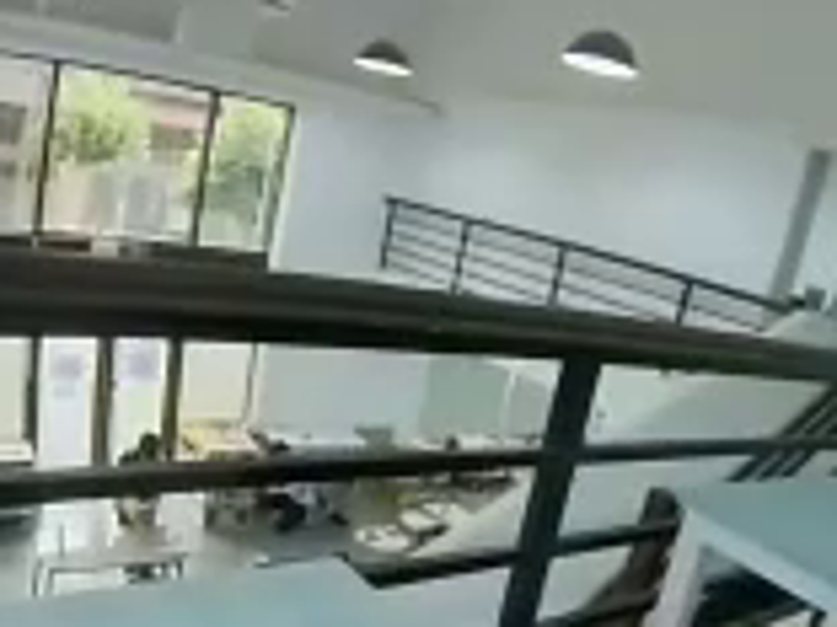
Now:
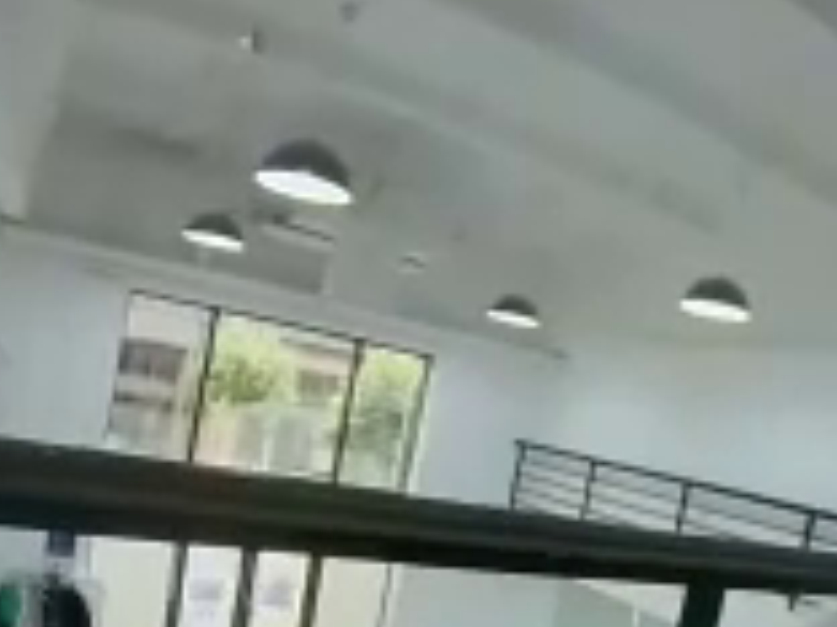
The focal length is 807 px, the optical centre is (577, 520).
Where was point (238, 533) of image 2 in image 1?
[98, 321]
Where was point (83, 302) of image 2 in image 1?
out of view
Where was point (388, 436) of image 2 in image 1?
[250, 193]
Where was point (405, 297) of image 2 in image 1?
[265, 42]
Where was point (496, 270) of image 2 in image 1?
[365, 14]
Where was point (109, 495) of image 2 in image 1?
out of view
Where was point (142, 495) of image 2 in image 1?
out of view
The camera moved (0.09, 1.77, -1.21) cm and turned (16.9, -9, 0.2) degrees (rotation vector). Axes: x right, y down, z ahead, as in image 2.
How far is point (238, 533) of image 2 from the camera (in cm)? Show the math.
Same point in image 1: (98, 321)
Lens distortion: too large to triangulate
Depth ≈ 81.7 cm
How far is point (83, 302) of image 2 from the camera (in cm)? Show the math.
Same point in image 1: out of view, so can't triangulate
Depth ≈ 526.5 cm
